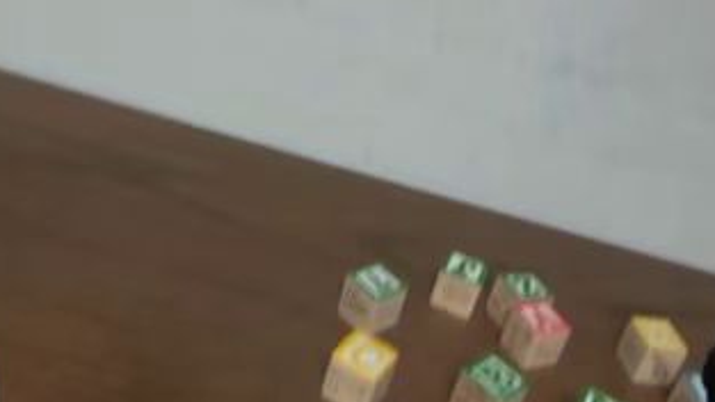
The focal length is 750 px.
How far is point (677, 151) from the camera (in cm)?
61.8
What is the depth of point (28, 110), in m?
0.643
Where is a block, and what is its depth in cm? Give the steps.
Location: (362, 364)
Opposite edges: (332, 360), (385, 387)
Apparent size = sqrt((385 - 332)**2 + (387 - 360)**2) = 59 px
Actual size ~ 3.3 cm
Depth = focal length * actual size / apparent size = 750 * 3.3 / 59 = 41.9 cm
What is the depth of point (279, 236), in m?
0.559
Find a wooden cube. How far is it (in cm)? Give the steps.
Location: (649, 350)
Opposite edges: (620, 350), (686, 350)
Apparent size = 686 - 620 = 66 px
Actual size ~ 4.2 cm
Depth = focal length * actual size / apparent size = 750 * 4.2 / 66 = 47.7 cm
